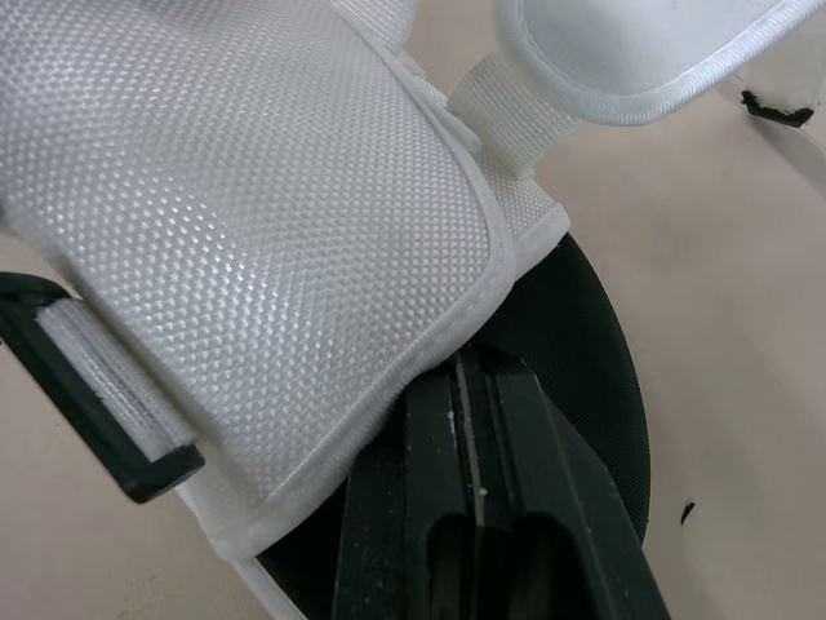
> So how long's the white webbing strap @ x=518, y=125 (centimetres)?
2.3
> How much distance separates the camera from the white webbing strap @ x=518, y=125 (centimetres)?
10.7
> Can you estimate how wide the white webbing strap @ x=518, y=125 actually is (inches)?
0.5
